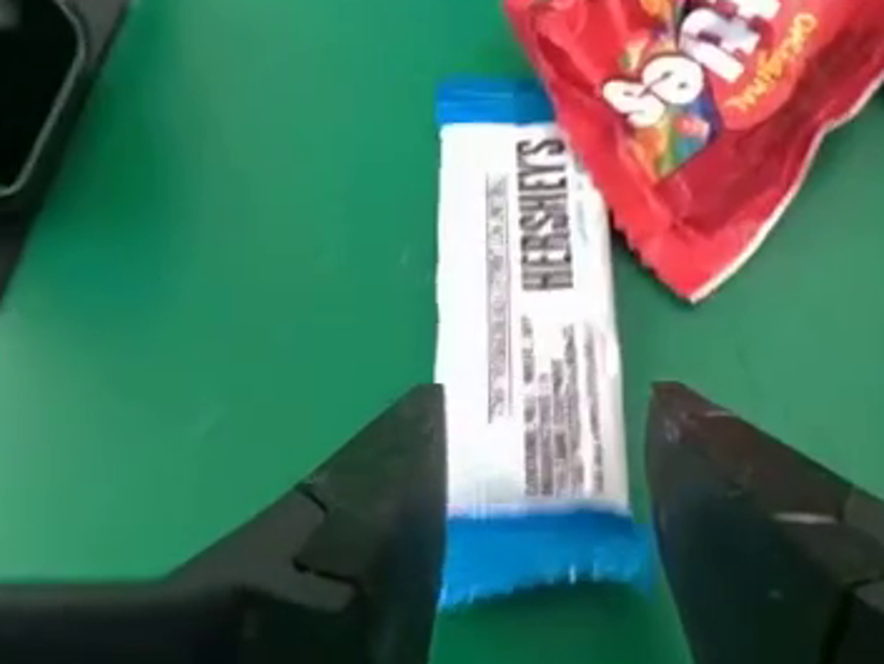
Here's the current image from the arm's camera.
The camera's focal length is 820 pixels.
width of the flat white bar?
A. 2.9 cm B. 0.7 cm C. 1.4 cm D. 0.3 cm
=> A. 2.9 cm
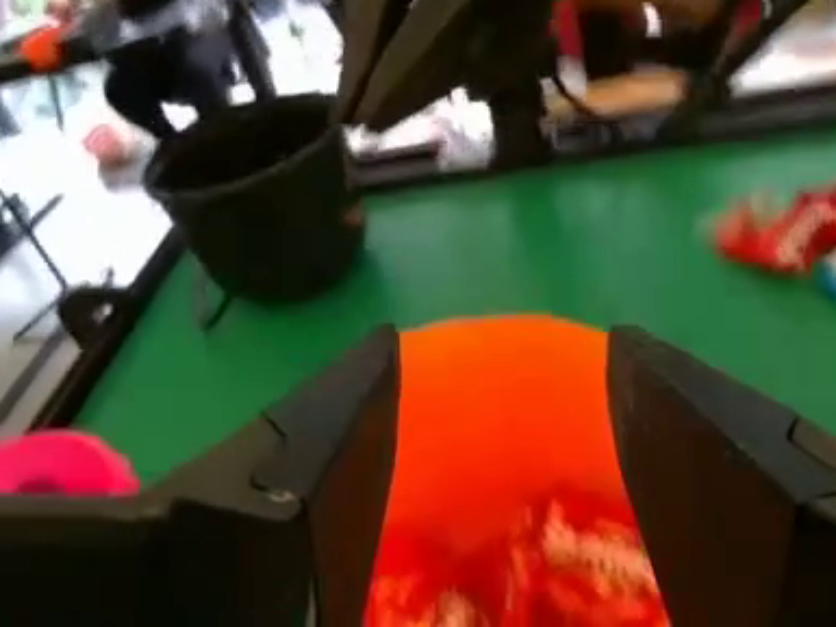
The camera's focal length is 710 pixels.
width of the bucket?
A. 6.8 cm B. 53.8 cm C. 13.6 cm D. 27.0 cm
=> C. 13.6 cm
